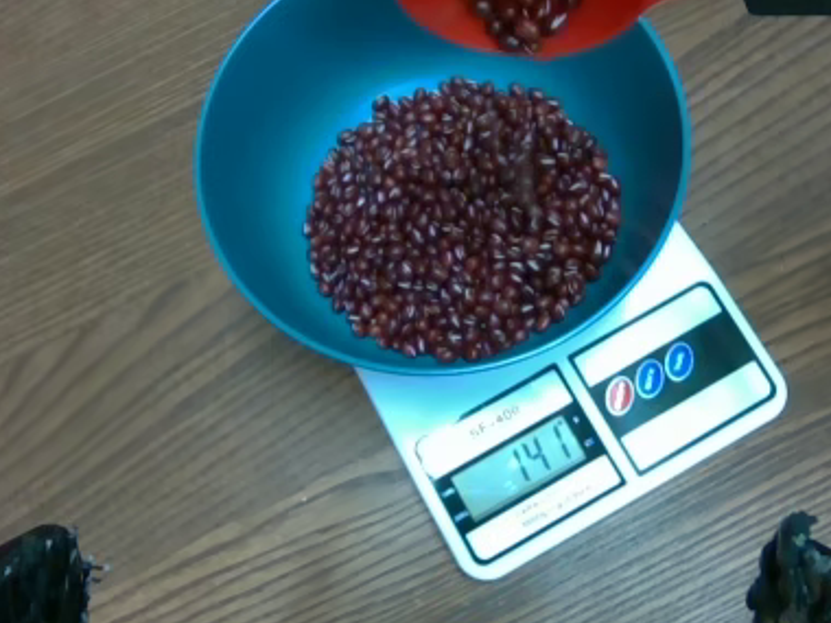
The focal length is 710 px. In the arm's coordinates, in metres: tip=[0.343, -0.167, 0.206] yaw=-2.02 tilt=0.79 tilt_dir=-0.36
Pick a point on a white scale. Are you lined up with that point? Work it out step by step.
White scale: at (539, 442)
Spot straight below the gripper: (470, 564)
Offset right in the picture: about 0.028 m
Offset up in the picture: about 0.047 m
Picture right, in the arm's axes = (cos(yaw), sin(yaw)) = (cos(-2.02), sin(-2.02)) = (-0.434, -0.901)
Picture up, in the arm's axes = (-sin(yaw), cos(yaw)) = (0.901, -0.434)
Move = offset right * picture right + offset up * picture up = 0.028 * (-0.434, -0.901) + 0.047 * (0.901, -0.434) = (0.030, -0.046) m
New position = tip + move = (0.343, -0.167) + (0.030, -0.046) = (0.373, -0.213) m
Distance to move = sqrt(0.030^2 + (-0.046)^2) = 0.055 m
Lined up (within 0.02 m)? 0.055 >= 0.02, so no
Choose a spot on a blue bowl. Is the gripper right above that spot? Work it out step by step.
Blue bowl: at (333, 51)
Spot straight below the gripper: (470, 564)
Offset right in the picture: about -0.053 m
Offset up in the picture: about 0.197 m
Picture right, in the arm's axes = (cos(yaw), sin(yaw)) = (cos(-2.02), sin(-2.02)) = (-0.434, -0.901)
Picture up, in the arm's axes = (-sin(yaw), cos(yaw)) = (0.901, -0.434)
Move = offset right * picture right + offset up * picture up = -0.053 * (-0.434, -0.901) + 0.197 * (0.901, -0.434) = (0.200, -0.038) m
New position = tip + move = (0.343, -0.167) + (0.200, -0.038) = (0.543, -0.205) m
Distance to move = sqrt(0.200^2 + (-0.038)^2) = 0.204 m
Lined up (within 0.02 m)? 0.204 >= 0.02, so no
